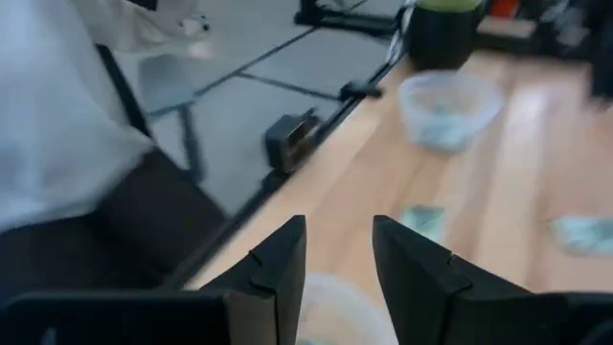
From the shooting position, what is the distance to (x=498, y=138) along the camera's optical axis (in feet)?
1.186

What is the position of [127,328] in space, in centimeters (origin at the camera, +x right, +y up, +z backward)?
(-2.1, -1.8, -3.6)

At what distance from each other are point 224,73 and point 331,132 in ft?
7.436

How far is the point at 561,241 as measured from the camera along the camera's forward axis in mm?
255

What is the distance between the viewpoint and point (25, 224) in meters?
0.541

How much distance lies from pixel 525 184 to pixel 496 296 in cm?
30.8

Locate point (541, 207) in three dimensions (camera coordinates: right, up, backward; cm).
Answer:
(21.5, -3.0, -28.2)

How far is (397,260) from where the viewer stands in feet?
0.273

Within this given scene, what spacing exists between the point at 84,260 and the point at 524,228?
2.079ft

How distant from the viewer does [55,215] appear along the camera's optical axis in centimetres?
56.5

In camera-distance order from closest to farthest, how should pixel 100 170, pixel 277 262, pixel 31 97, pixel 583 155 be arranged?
1. pixel 277 262
2. pixel 583 155
3. pixel 31 97
4. pixel 100 170

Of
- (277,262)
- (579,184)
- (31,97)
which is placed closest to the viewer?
(277,262)

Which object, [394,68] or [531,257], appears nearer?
[531,257]

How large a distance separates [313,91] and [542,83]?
1723 millimetres

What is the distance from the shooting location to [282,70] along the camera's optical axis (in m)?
2.375

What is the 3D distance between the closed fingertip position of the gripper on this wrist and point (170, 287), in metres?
0.194

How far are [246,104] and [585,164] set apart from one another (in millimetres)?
1881

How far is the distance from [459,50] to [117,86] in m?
0.633

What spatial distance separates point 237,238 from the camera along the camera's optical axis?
0.909ft

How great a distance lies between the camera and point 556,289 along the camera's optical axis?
22.6 centimetres

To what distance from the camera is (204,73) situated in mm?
2455

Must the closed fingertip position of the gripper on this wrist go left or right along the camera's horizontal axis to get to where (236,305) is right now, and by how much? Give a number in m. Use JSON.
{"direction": "left", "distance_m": 0.019}

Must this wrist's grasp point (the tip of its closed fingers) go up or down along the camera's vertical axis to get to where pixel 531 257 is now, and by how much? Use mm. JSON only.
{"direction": "down", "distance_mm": 48}

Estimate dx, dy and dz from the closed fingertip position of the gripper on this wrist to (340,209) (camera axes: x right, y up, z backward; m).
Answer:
(0.020, -0.015, -0.186)

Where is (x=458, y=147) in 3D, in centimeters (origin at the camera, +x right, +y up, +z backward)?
(16.9, 3.1, -34.7)

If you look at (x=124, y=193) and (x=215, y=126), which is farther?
(x=215, y=126)

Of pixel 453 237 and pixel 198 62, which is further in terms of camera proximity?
pixel 198 62
